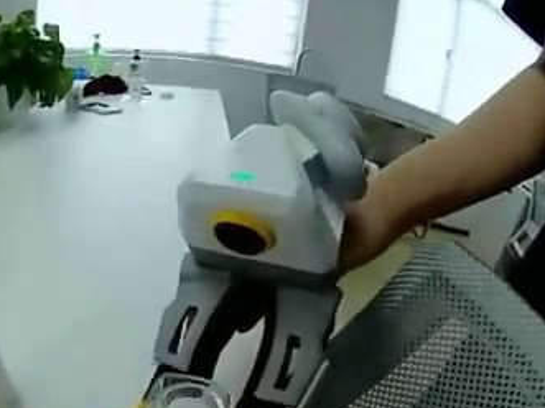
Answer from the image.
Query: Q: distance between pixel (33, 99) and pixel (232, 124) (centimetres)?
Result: about 162.3 centimetres
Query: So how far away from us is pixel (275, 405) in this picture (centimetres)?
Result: about 14.2 centimetres
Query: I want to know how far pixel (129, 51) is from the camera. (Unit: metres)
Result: about 2.025 metres
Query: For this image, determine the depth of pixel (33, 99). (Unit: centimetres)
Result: about 77.8 centimetres
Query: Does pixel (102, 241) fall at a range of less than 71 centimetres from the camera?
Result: yes
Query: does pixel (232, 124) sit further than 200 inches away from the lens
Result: no
